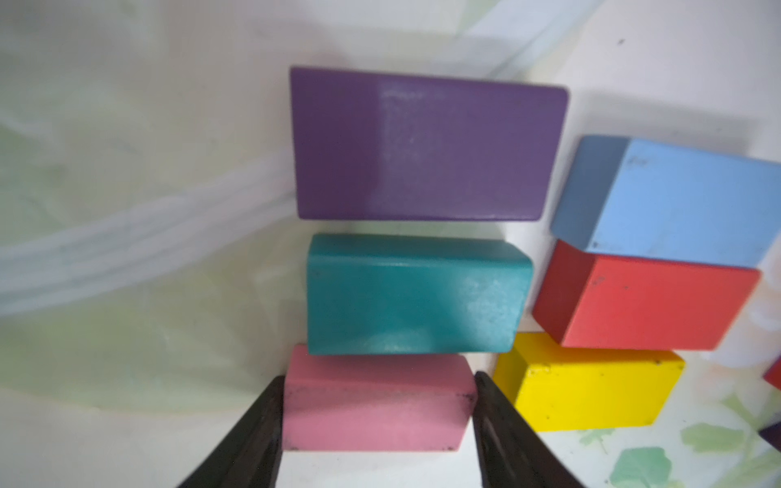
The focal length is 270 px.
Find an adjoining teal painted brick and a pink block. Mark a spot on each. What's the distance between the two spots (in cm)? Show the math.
Adjoining teal painted brick: at (400, 295), depth ≈ 7.1 cm
Pink block: at (359, 402), depth ≈ 8.0 cm
Offset in the image plane ≈ 3.3 cm
Depth offset = 8.0 - 7.1 = 0.9 cm
Straight-line distance = √(offset in the image plane² + depth offset²) = √(3.3² + 0.9²) = 3.4 cm
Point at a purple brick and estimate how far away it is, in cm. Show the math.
Location: (413, 148)
Edge pixels: (294, 142), (554, 157)
Span in the image = √((554 - 294)² + (157 - 142)²) = 260 px
Real span ≈ 6.0 cm
Distance from the camera = focal length × real span / span in the image = 270 × 6.0 / 260 = 6.2 cm
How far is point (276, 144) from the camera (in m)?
0.07
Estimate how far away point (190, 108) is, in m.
0.07
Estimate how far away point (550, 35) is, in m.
0.07
